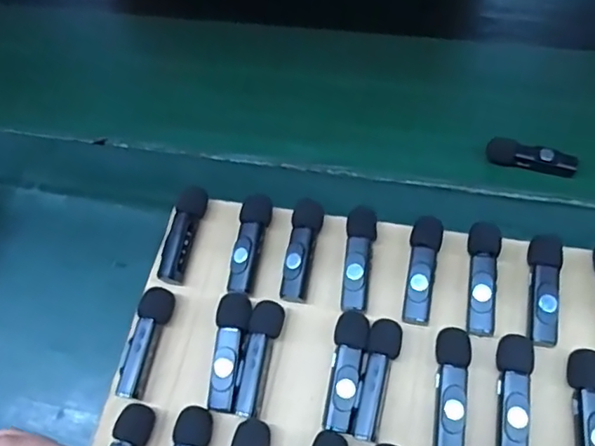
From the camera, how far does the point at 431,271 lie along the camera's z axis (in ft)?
1.063

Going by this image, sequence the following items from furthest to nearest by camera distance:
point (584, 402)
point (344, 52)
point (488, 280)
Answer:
point (344, 52)
point (488, 280)
point (584, 402)

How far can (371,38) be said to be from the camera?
580 mm

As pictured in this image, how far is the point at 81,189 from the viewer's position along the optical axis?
0.469m

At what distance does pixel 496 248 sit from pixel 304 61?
31.2 cm

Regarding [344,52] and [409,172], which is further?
[344,52]

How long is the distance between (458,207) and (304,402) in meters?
0.189

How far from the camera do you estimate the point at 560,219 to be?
1.292 feet

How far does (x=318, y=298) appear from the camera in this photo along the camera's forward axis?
344 millimetres

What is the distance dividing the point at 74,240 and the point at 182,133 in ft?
0.441

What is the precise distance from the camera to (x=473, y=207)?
0.414 metres

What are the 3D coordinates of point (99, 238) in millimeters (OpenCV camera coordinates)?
(-151, 11, 440)

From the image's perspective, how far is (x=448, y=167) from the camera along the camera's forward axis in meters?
0.436

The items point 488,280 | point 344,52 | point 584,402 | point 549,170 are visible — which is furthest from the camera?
point 344,52

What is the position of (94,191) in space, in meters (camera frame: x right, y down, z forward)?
(-0.161, -0.026, 0.461)

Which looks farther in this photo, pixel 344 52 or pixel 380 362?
pixel 344 52

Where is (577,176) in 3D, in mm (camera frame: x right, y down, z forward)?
(211, -35, 412)

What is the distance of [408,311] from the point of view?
1.052 feet

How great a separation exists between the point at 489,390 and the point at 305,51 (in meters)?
0.389

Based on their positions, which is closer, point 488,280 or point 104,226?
point 488,280

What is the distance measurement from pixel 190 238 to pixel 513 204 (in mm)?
234

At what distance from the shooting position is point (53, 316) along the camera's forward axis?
0.432 m

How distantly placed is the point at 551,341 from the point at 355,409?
115 millimetres
